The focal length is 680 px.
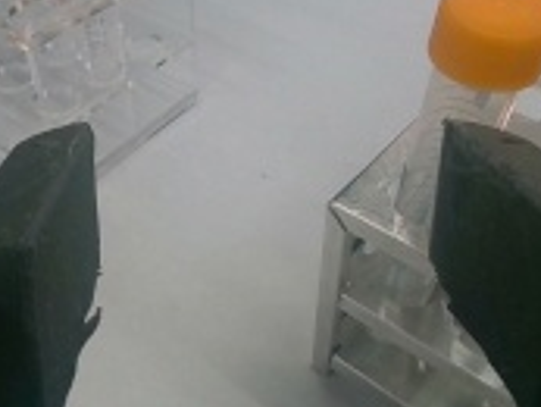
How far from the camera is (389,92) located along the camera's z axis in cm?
31.2

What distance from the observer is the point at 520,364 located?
88 mm

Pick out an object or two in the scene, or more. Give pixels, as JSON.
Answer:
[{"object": "clear rack", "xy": [10, 7]}]

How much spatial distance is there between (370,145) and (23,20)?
14.5 cm

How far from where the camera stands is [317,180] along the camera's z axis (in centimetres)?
27.1

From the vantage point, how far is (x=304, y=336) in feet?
0.72

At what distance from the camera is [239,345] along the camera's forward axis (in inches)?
8.55

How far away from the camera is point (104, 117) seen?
28.7 cm

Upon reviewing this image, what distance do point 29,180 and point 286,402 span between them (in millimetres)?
138

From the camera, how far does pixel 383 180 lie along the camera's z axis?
0.549 feet

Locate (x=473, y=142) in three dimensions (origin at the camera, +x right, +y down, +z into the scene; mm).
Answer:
(30, -9, 103)

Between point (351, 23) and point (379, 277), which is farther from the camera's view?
point (351, 23)

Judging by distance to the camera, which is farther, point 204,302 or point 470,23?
point 204,302

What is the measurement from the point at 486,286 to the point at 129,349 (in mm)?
144

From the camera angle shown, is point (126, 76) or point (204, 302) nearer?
point (204, 302)

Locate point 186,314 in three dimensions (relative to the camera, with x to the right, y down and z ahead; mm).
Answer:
(-28, 37, 225)

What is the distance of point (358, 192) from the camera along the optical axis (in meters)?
0.16

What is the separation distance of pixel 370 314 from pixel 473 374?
0.03m
